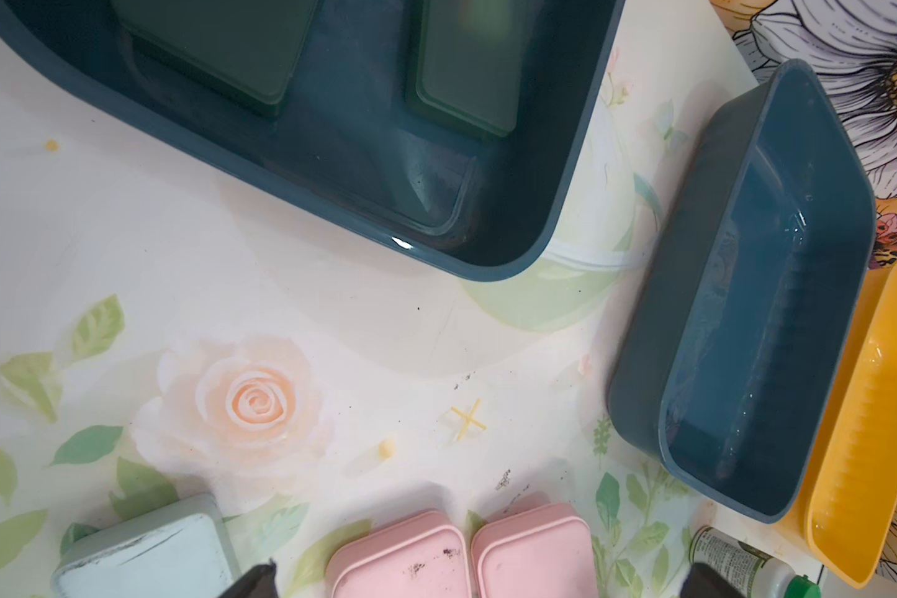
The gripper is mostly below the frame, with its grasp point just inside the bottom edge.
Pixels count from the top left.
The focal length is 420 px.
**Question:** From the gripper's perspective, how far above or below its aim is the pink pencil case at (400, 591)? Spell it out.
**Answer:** Fifteen centimetres down.

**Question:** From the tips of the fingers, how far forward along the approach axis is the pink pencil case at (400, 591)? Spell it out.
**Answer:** Ten centimetres.

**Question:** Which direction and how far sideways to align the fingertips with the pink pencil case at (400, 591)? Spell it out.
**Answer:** Five centimetres to the left.

